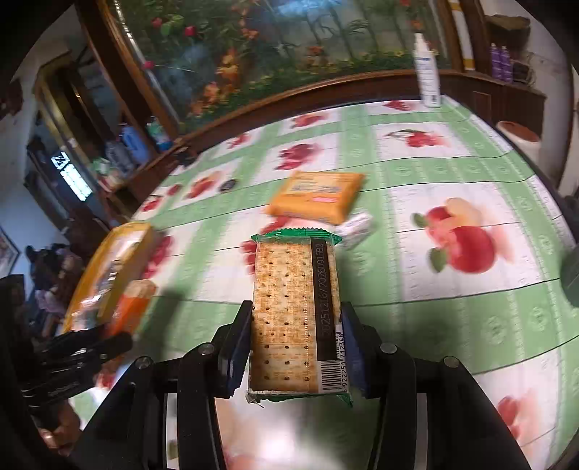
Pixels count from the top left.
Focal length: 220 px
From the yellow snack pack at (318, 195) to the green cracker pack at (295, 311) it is 15 cm.
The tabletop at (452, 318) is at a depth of 12 cm.
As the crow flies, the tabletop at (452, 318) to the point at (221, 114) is 143 cm.
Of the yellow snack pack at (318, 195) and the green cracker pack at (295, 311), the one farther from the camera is the yellow snack pack.
